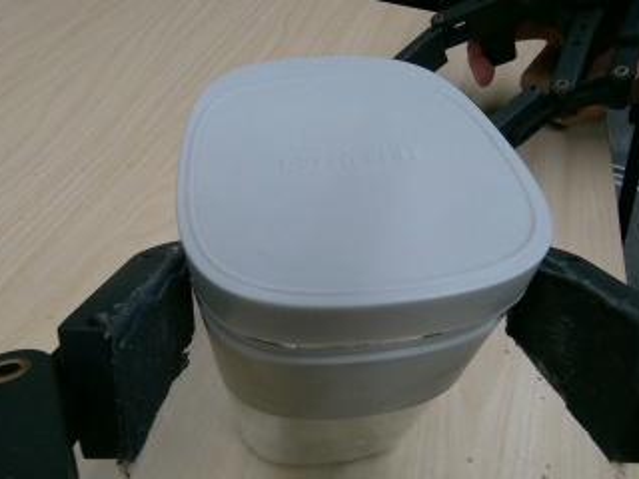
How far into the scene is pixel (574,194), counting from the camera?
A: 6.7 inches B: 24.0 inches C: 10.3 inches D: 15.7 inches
C
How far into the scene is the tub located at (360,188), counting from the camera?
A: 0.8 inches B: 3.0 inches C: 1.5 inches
B
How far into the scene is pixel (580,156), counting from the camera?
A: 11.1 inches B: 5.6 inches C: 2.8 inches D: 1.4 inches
A
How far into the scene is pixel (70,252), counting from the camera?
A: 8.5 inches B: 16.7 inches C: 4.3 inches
A
